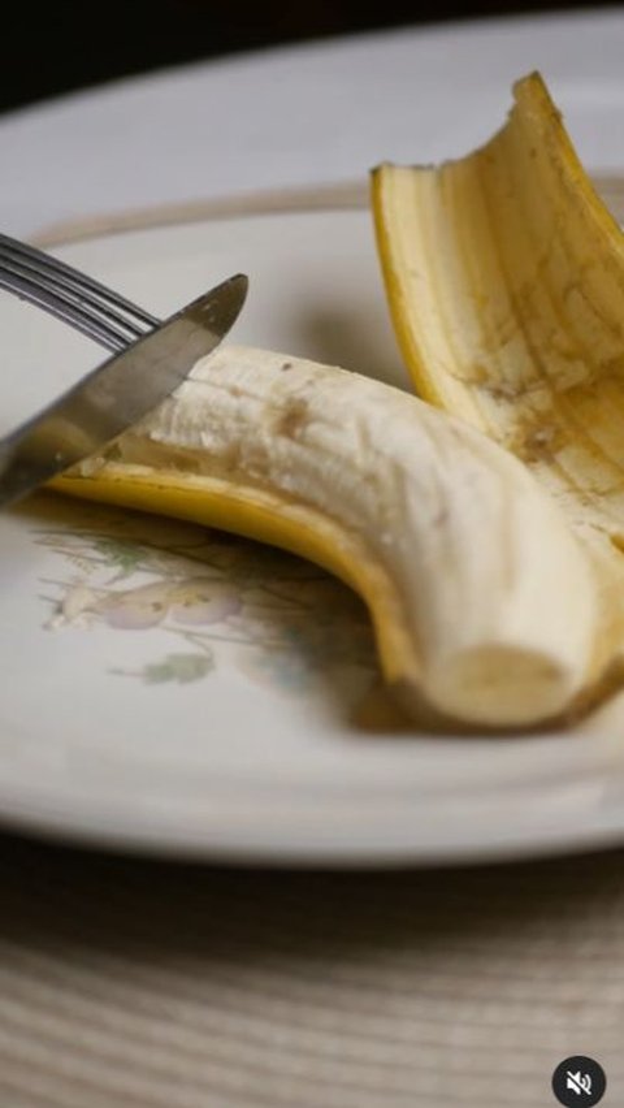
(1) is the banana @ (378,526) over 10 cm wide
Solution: no
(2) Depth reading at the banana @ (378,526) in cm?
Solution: about 60.9 cm
